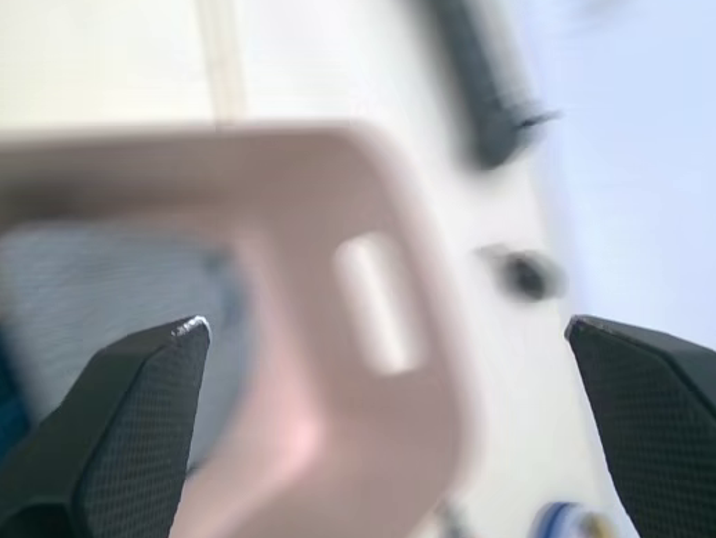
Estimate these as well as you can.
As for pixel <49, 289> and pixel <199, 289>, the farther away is pixel <199, 289>.
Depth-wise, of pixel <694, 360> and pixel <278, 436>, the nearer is pixel <694, 360>.
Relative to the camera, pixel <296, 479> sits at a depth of 28 centimetres.
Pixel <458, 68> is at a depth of 47 centimetres.
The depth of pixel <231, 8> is 31 centimetres.
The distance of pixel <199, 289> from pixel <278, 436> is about 10 centimetres.
